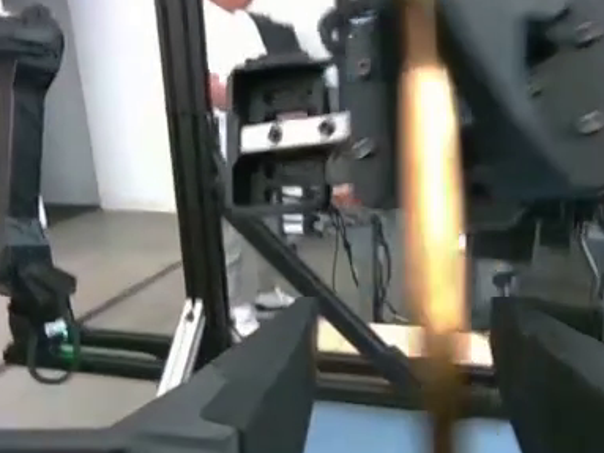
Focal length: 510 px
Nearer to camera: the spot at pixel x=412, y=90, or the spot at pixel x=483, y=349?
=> the spot at pixel x=412, y=90
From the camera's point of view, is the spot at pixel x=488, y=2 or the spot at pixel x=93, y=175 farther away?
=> the spot at pixel x=93, y=175
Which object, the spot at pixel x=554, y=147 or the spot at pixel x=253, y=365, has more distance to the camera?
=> the spot at pixel x=554, y=147
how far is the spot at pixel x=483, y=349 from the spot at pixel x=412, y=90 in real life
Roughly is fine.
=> approx. 58 centimetres
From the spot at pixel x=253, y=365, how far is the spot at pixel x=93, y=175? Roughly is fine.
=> approx. 478 centimetres
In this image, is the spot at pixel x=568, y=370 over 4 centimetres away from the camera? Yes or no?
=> yes
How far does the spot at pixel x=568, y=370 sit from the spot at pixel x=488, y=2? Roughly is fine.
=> approx. 8 centimetres
